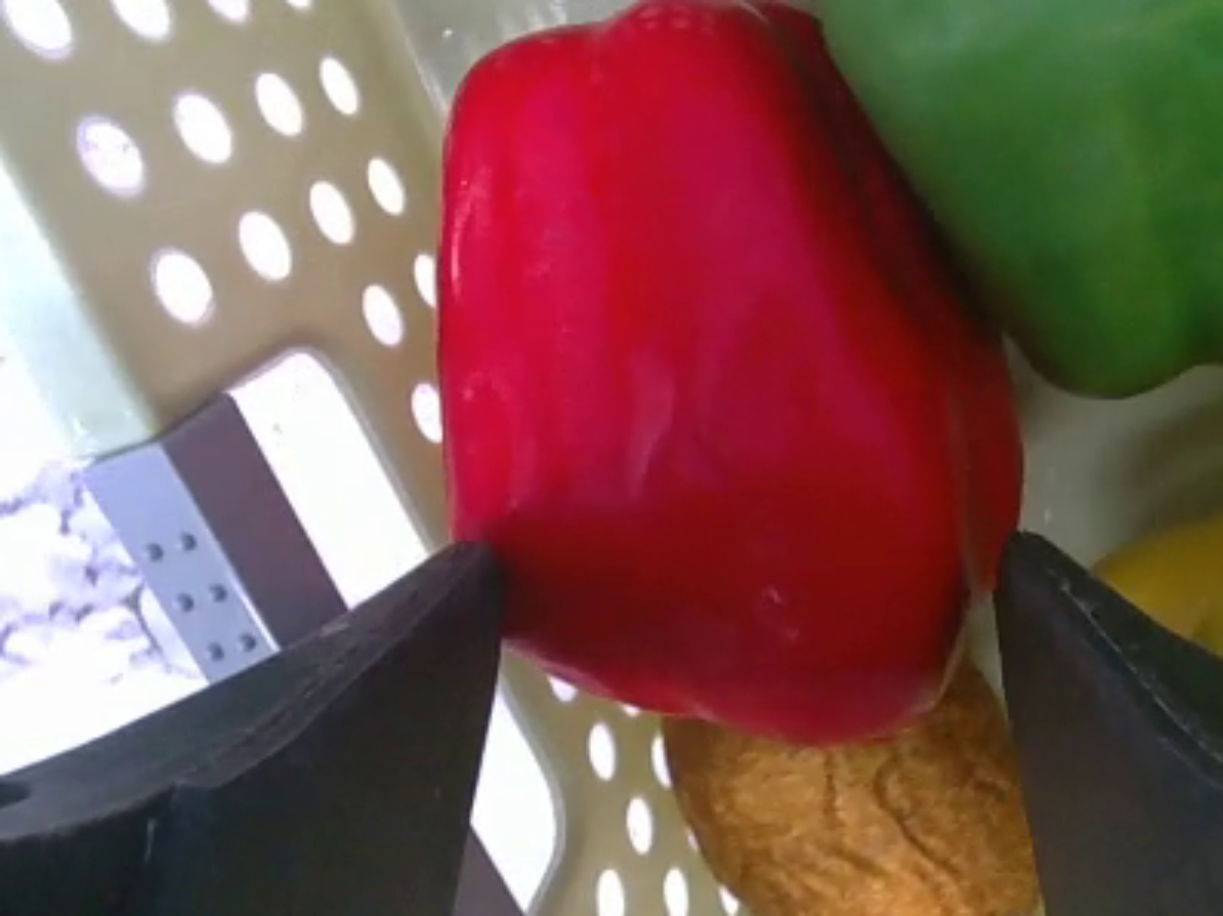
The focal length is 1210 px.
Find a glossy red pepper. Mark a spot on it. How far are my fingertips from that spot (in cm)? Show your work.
Where the fingertips would meet: at (745, 560), depth ≈ 14.9 cm
Glossy red pepper: at (735, 425), depth ≈ 12.1 cm
Ahead = object depth - fingertip depth = 12.1 - 14.9 = -2.8 cm
Right of the fingertips ≈ 0.0 cm
Down from the fingertips ≈ -1.7 cm
Total distance = √(ahead² + right² + down²) = √((-2.8)² + 0.0² + (-1.7)²) = 3.3 cm
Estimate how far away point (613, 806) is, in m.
0.18
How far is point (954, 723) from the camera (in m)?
0.17
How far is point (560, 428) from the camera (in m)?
0.12
